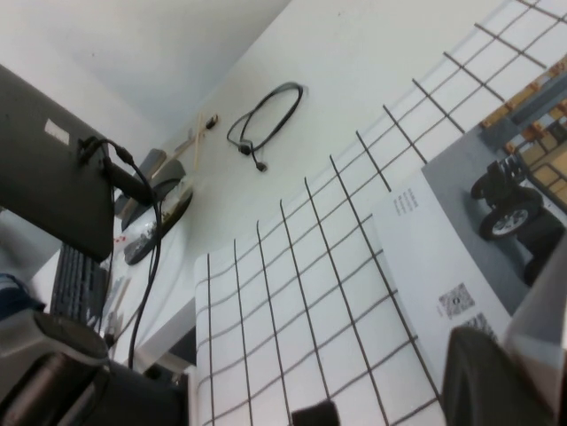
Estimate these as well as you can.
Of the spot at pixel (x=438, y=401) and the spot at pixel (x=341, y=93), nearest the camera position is the spot at pixel (x=438, y=401).
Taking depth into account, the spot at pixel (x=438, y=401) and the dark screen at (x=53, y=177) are 0.55 m apart.
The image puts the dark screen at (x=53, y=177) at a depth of 0.69 m.
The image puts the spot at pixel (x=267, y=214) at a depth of 0.64 m.
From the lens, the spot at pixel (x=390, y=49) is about 0.66 m away.
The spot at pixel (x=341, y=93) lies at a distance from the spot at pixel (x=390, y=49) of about 0.08 m.
